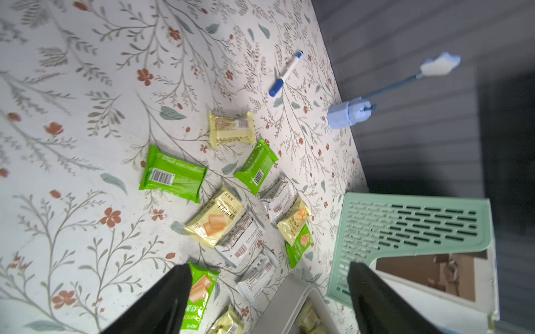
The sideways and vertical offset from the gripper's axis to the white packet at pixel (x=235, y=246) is 0.050 m to the left and 0.149 m down.
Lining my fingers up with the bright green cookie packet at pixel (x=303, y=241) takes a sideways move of 0.079 m to the right.
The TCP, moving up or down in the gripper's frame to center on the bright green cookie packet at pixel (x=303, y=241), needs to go 0.227 m down.
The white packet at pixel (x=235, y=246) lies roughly 0.215 m from the fingertips.
